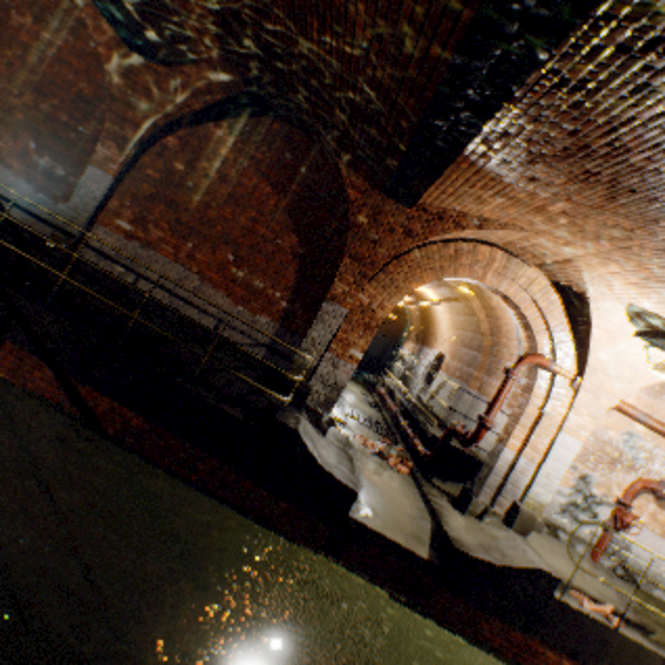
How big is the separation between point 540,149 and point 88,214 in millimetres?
8701

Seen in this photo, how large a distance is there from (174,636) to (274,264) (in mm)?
6320

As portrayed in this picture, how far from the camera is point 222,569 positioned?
34.5ft

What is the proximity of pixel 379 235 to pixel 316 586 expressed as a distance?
592 cm

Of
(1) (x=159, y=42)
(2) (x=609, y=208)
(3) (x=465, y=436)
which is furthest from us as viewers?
(3) (x=465, y=436)

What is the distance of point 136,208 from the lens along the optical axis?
40.9ft

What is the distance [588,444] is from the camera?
12.8 metres

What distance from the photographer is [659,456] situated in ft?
42.0

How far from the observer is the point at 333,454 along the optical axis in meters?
11.8

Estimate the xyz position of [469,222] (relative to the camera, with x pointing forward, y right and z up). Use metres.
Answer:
(11.12, 2.32, 1.89)

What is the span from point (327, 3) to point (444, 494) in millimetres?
10289

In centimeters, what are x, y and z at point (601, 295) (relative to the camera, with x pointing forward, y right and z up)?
(1115, 453, 65)

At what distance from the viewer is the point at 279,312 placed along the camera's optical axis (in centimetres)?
1259

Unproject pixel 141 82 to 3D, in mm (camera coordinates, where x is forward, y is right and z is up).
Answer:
(11636, -3392, 4471)

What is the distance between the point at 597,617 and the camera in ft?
35.0

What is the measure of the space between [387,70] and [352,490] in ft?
20.6

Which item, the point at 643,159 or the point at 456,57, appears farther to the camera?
the point at 643,159

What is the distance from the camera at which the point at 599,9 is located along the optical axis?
375 cm

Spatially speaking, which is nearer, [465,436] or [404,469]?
[465,436]

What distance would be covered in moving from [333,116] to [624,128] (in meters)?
5.38

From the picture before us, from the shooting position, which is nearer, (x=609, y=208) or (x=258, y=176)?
(x=609, y=208)

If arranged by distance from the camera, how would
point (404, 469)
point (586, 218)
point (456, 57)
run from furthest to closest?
point (404, 469) → point (586, 218) → point (456, 57)

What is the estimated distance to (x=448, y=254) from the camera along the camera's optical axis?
12442 mm
